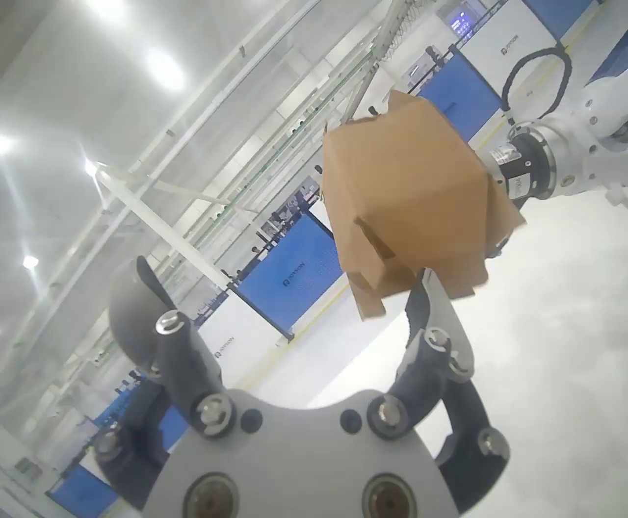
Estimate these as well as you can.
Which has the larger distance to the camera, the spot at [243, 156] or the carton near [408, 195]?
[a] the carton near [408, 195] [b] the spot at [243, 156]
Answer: b
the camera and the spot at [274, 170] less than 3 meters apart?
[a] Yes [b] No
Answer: b
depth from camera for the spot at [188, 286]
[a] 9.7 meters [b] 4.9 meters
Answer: b
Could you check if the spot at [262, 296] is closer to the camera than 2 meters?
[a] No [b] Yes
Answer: a
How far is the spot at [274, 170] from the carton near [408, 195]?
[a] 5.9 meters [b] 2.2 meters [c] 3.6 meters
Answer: a
